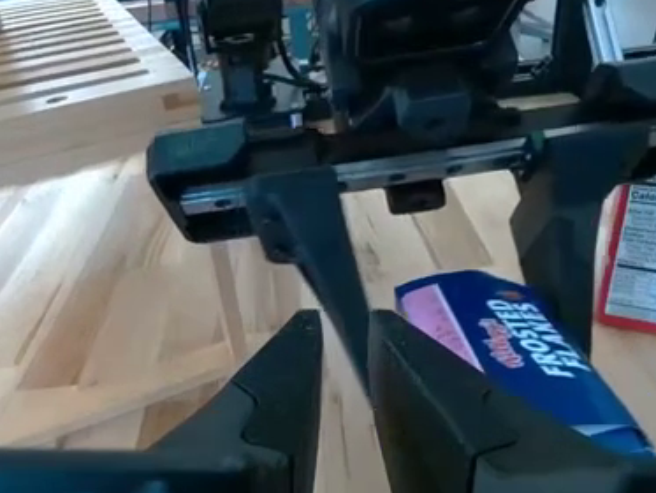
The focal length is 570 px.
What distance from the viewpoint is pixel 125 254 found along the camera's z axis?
1.422 ft

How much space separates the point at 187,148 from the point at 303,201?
0.039 m

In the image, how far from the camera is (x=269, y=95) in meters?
0.630

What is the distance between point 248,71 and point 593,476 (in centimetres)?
61.3

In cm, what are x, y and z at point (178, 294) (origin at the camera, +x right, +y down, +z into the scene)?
(-10.3, 3.3, 38.7)

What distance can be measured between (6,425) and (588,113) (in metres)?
0.313

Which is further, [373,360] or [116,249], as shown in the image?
[116,249]

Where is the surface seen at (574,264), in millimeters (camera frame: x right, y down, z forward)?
(71, 5, 168)

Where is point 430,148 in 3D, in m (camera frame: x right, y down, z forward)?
(0.033, -0.032, 0.187)

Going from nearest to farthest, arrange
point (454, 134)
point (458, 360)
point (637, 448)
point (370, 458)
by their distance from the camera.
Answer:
point (458, 360) → point (637, 448) → point (454, 134) → point (370, 458)

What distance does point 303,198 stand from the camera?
169mm

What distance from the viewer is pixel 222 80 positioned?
61.9 centimetres

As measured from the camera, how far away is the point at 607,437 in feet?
0.410

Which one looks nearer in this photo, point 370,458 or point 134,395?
point 370,458

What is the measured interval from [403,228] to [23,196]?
36.8 centimetres

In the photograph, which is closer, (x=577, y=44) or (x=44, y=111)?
(x=44, y=111)

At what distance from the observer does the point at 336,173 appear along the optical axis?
0.605 feet

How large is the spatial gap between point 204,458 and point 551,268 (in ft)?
0.502

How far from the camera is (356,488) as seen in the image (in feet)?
0.836

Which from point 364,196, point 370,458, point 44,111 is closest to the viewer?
point 44,111

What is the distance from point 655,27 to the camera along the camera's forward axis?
11.058ft

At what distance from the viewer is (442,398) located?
0.072m

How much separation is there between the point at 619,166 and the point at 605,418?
0.080m
